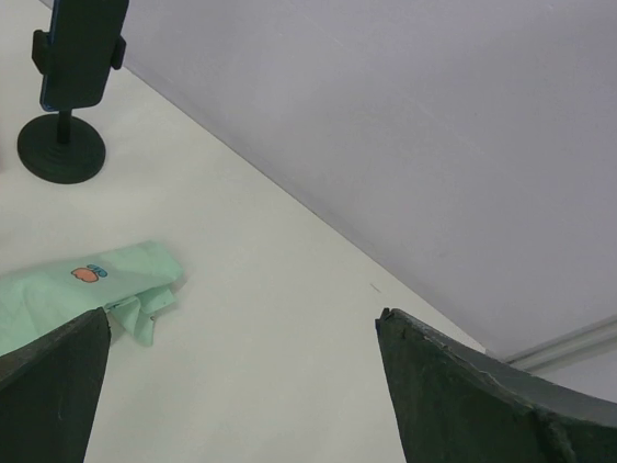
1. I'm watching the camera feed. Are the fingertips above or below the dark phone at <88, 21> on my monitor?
below
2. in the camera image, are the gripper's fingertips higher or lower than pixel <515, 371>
higher
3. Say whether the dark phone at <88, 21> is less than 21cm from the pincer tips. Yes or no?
no
